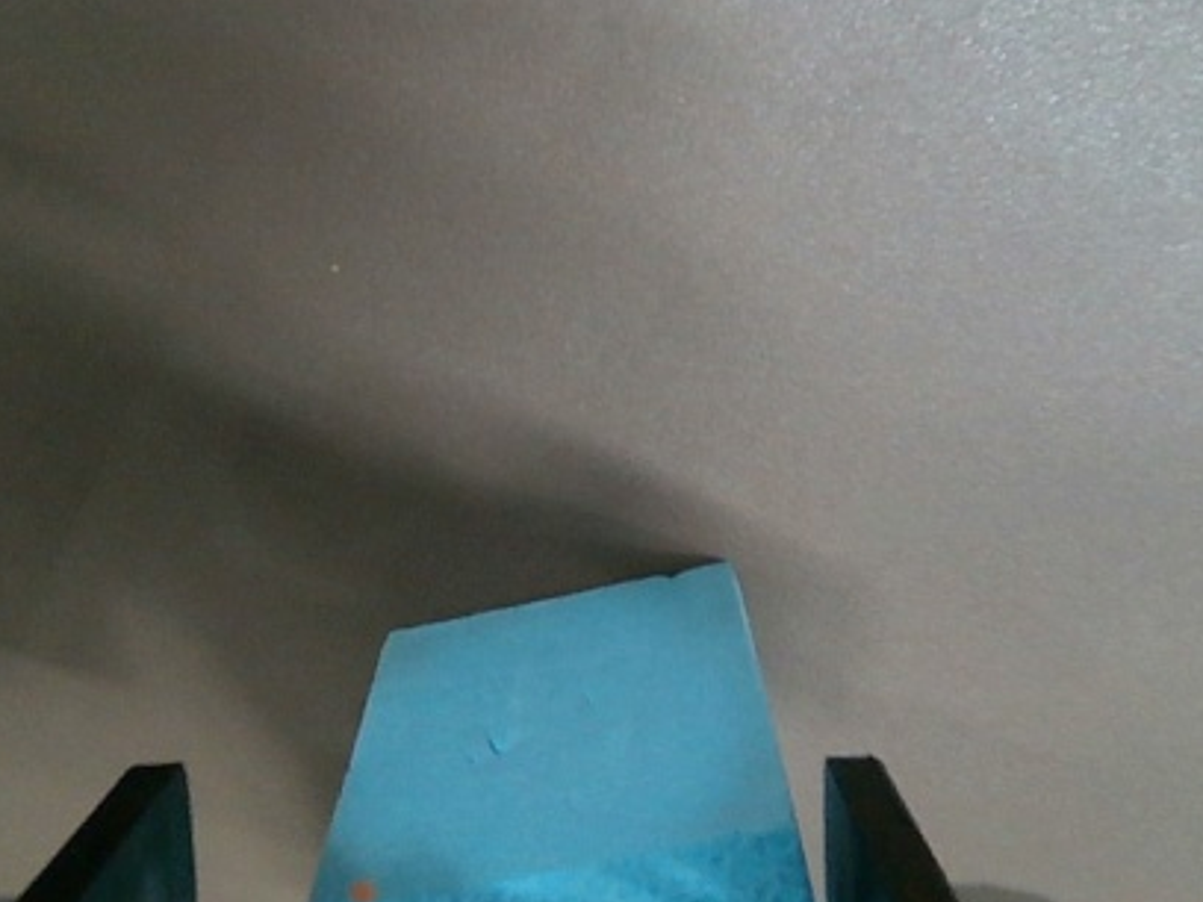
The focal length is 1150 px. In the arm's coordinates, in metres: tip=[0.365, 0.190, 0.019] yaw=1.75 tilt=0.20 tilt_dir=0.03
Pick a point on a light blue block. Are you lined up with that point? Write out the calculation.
Light blue block: pixel (573, 820)
Where the gripper would land: (510, 782)
Error right in the picture ≈ 0.010 m
Error up in the picture ≈ 0.020 m (measured parallel to the ground, though from here the point appears below the landing spot)
Picture right, in the arm's axes = (cos(yaw), sin(yaw)) = (cos(1.75), sin(1.75)) = (-0.178, 0.984)
Picture up, in the arm's axes = (-sin(yaw), cos(yaw)) = (-0.984, -0.178)
Move = error right × picture right + error up × picture up = 0.010 × (-0.178, 0.984) + 0.020 × (-0.984, -0.178) = (-0.021, 0.006) m
Target = tip + move = (0.365, 0.190) + (-0.021, 0.006) = (0.344, 0.196) m
Length of the move = √((-0.021)² + 0.006²) = 0.022 m
Lined up (within 0.02 m)? 0.022 ≥ 0.02, so no
